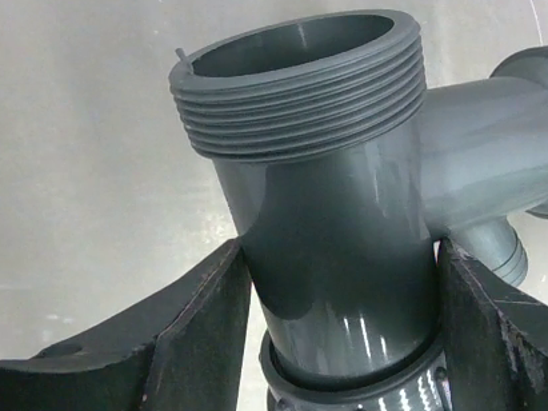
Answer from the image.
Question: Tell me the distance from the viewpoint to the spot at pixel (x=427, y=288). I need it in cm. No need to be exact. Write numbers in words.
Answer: Thirteen centimetres.

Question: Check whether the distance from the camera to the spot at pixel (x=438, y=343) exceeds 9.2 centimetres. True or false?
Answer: True.

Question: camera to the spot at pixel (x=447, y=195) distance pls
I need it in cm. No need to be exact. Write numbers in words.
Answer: Thirteen centimetres.

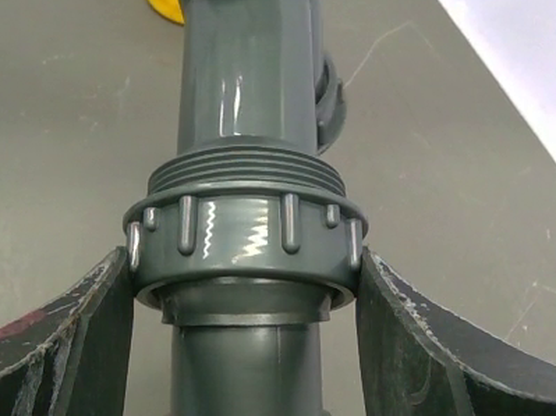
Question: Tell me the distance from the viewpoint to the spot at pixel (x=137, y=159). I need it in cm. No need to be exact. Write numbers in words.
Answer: Forty-two centimetres.

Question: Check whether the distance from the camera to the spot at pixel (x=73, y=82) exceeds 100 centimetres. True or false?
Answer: False.

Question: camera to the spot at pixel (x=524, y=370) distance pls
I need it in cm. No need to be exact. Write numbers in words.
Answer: Eight centimetres.

